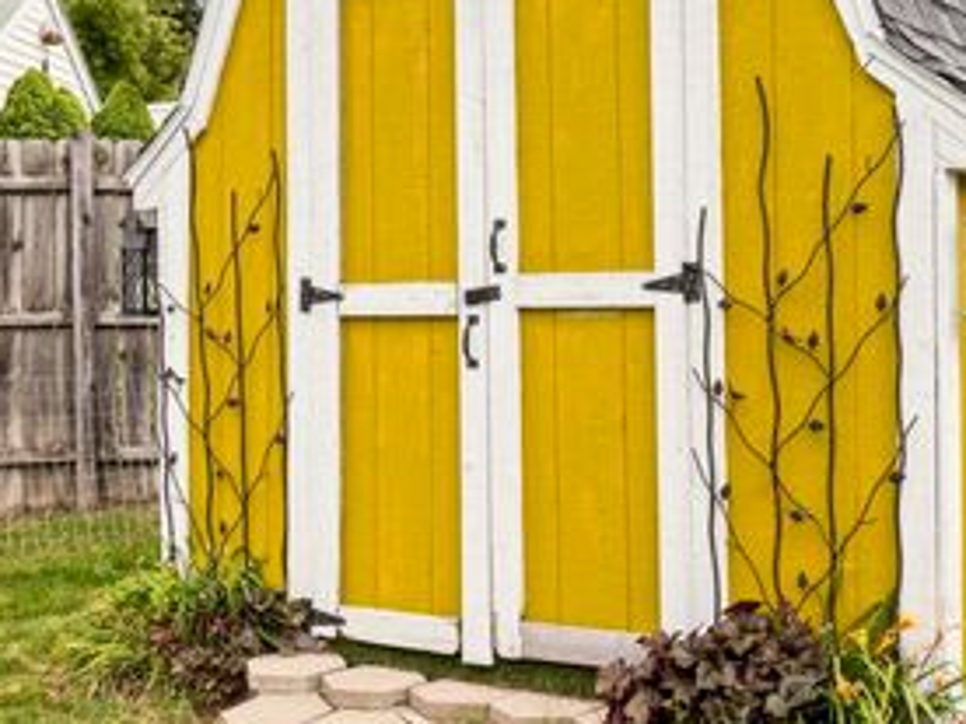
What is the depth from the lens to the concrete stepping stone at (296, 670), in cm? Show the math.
Edges: (246, 673), (346, 666)
Real span parallel to the image plane: about 30.7 cm
Apparent span = sqrt((346 - 246)^2 + (673 - 666)^2) = 100 px
Focal length: about 1370 px
Depth = focal length * real span / apparent span = 1370 * 30.7 / 100 = 420.6 cm
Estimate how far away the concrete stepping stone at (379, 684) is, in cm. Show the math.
Edges: (320, 681), (425, 681)
Real span parallel to the image plane: about 31.5 cm
Apparent span = 425 - 320 = 105 px
Depth = focal length * real span / apparent span = 1370 * 31.5 / 105 = 411.0 cm
